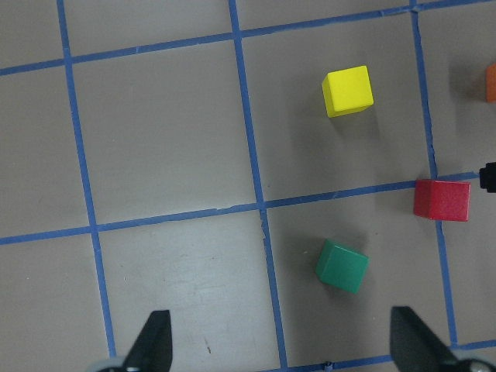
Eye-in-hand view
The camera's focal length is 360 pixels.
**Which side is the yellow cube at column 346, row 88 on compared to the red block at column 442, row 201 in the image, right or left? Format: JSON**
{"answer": "left"}

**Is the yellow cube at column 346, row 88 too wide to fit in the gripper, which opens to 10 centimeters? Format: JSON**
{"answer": false}

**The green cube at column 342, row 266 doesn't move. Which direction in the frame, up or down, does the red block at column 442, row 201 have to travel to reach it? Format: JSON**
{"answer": "down"}

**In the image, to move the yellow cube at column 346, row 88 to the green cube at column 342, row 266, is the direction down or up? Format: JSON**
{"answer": "down"}

